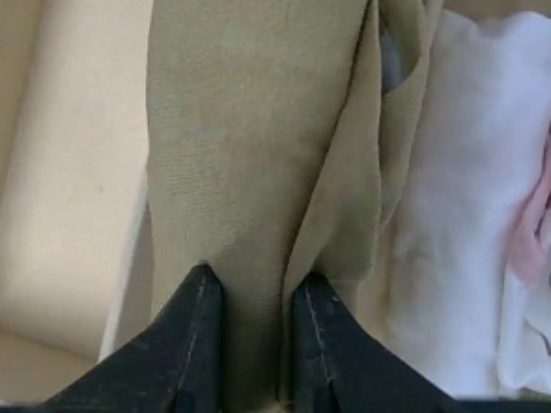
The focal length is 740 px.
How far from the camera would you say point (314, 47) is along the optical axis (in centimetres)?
13.2

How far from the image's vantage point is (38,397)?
209 mm

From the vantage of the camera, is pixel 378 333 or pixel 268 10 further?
pixel 378 333

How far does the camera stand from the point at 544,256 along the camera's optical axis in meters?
0.177

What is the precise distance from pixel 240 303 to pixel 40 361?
0.118 meters

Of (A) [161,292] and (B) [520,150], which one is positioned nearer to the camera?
(A) [161,292]

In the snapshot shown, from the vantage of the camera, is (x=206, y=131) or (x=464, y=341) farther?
(x=464, y=341)

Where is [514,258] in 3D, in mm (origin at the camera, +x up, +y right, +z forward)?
(-13, 58, 179)

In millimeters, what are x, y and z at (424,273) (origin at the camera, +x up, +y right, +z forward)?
(-17, 38, 190)

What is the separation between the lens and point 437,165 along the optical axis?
18.7cm

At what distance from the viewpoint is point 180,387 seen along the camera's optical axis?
86 millimetres

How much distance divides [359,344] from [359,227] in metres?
0.041

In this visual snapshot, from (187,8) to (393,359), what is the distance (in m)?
0.076

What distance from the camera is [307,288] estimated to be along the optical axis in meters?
0.130

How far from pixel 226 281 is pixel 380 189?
1.32 inches

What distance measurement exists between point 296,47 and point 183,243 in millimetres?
43

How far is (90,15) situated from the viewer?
224 millimetres

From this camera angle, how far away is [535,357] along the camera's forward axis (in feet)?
0.610

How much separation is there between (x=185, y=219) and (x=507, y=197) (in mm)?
85

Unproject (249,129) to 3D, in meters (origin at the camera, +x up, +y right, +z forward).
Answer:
(0.014, -0.005, 0.134)

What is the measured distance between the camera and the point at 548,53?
0.179m

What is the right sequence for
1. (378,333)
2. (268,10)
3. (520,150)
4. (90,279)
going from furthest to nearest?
(90,279)
(378,333)
(520,150)
(268,10)

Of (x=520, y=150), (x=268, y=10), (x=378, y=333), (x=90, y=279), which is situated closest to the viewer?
(x=268, y=10)
